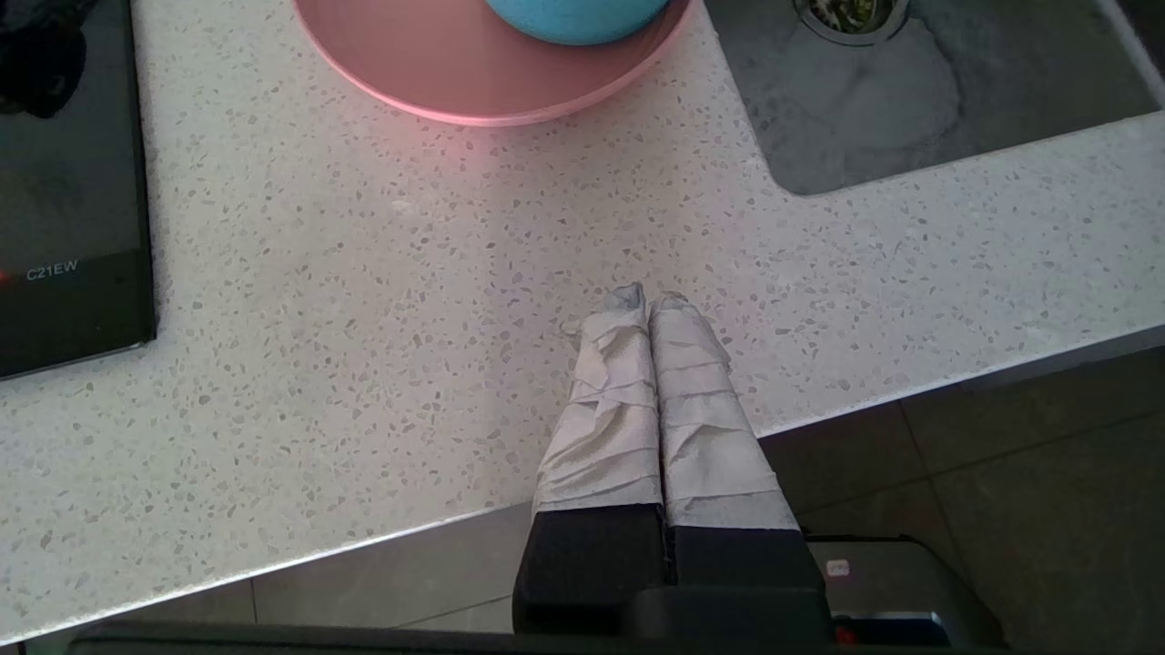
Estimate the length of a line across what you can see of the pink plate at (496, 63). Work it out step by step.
Actual size ≈ 14.6 cm
Edges: (330, 63), (653, 63)
Apparent size = 653 − 330 = 323 px
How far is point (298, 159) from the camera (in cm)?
28.8
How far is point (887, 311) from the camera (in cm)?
26.2
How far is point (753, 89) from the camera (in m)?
0.292
